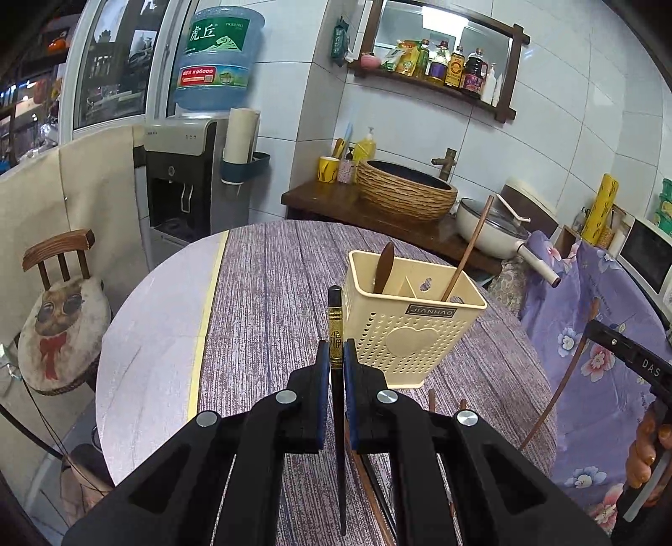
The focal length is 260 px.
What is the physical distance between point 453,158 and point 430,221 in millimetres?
365

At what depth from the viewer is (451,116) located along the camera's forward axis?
883mm

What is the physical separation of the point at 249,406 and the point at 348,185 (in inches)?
38.94

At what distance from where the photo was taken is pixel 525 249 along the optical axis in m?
0.644

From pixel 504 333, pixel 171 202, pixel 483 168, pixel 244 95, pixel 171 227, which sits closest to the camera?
pixel 504 333

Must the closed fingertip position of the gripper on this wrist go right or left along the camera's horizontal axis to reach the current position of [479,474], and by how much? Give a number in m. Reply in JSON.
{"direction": "right", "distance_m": 0.035}

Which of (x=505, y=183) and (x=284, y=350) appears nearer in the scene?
(x=284, y=350)

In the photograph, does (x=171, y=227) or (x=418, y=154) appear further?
(x=418, y=154)

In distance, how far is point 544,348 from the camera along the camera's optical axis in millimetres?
674

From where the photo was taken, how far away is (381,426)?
6.9 cm

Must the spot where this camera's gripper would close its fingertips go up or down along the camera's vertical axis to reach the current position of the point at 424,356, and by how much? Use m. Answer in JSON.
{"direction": "down", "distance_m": 0.050}

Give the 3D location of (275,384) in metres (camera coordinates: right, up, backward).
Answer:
(-0.073, -0.121, -0.284)

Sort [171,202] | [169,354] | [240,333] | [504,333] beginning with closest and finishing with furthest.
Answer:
[169,354] < [240,333] < [504,333] < [171,202]

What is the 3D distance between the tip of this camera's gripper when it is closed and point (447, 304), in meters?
0.135

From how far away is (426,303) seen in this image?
8.44 inches

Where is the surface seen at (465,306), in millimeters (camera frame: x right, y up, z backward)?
(122, -23, -222)

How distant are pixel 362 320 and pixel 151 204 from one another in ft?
3.011

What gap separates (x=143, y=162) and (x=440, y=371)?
1051 millimetres

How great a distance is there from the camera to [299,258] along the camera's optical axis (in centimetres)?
51.1

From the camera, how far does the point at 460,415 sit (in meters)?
0.066

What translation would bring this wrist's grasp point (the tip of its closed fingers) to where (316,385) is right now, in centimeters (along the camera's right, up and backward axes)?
(-0.7, -0.1, 4.6)

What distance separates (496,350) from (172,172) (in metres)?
0.974

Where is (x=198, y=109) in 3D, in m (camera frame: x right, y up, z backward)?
(-0.433, 0.542, -0.588)

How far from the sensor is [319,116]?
0.856 metres

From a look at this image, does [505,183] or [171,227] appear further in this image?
[505,183]

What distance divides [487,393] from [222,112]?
969mm

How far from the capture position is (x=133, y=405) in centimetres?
20.0
